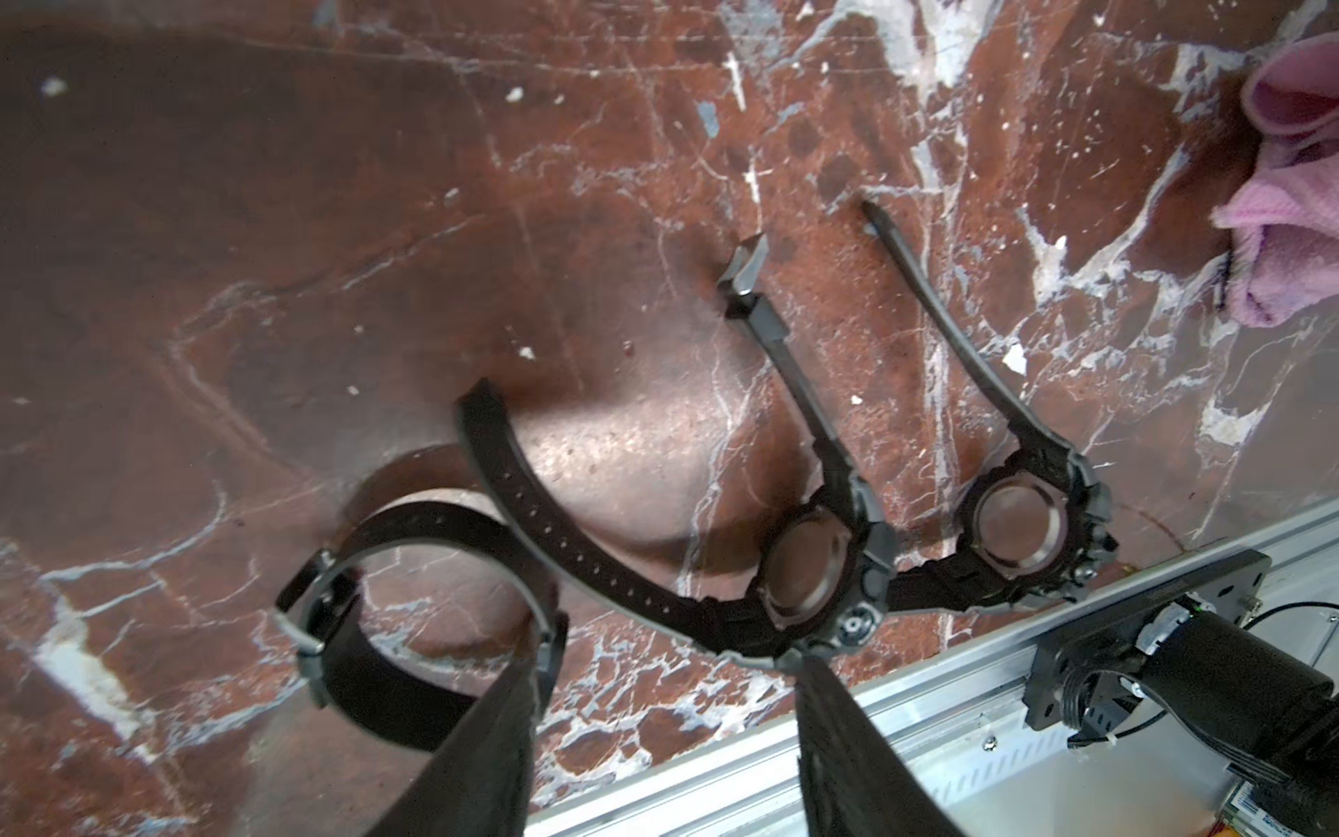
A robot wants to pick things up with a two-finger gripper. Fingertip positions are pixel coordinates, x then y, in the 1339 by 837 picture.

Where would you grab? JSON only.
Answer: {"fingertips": [[500, 596], [644, 527]]}

